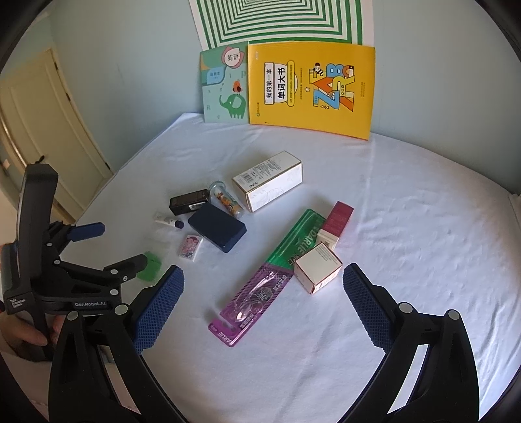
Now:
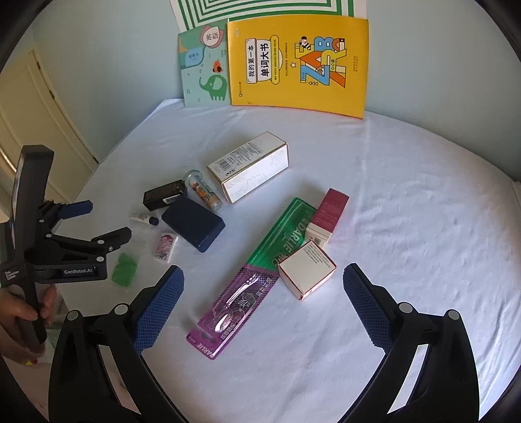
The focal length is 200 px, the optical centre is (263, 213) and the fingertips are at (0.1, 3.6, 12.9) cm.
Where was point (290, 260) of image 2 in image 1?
[304, 258]
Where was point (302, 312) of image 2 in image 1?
[312, 305]
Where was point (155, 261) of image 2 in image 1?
[180, 260]
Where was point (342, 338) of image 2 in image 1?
[347, 329]
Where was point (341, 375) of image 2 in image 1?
[347, 363]
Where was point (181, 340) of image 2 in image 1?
[202, 329]
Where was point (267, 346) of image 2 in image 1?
[282, 334]
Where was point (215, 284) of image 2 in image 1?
[236, 280]
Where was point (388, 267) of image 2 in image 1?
[387, 269]
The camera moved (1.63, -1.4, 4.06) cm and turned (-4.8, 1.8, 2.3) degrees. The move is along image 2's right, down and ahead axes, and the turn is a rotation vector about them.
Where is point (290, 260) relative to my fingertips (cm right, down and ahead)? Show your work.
In image 1: (304, 258)
Lens distortion: small
With the camera's turn undone = (304, 258) rotated by (4.8, -1.8, -2.3) degrees = (298, 239)
Disparity in y = 239 - 260 = -21 px
Pixels from centre = 239 - 213 = 26 px
Depth = (focal length * move down - pixels from centre * move ahead) / disparity = (200 * (-1.4) - 26 * 4.06) / (-21) = (-280 - 105.56) / (-21) = -385.56 / (-21) = 18.4 cm
Right of the camera: about 2.5 cm
Down from the camera: about 4.5 cm
Offset = (right, down, depth) - fingertips = (2.5, 4.5, 18.4) - (0.1, 3.6, 12.9) = (2.4, 0.9, 5.5) cm
Between the fingers? no
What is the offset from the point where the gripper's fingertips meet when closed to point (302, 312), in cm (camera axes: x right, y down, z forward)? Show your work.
In image 1: (312, 305)
Lens distortion: large, but it has little effect on this depth
With the camera's turn undone = (312, 305) rotated by (4.8, -1.8, -2.3) degrees = (307, 283)
Disparity in y = 283 - 312 = -29 px
Pixels from centre = 283 - 213 = 70 px
Depth = (focal length * move down - pixels from centre * move ahead) / disparity = (200 * (-1.4) - 70 * 4.06) / (-29) = (-280 - 284.2) / (-29) = -564.2 / (-29) = 19.5 cm
Right of the camera: about 4.2 cm
Down from the camera: about 10.8 cm
Offset = (right, down, depth) - fingertips = (4.2, 10.8, 19.5) - (0.1, 3.6, 12.9) = (4.1, 7.2, 6.6) cm
Between the fingers? no
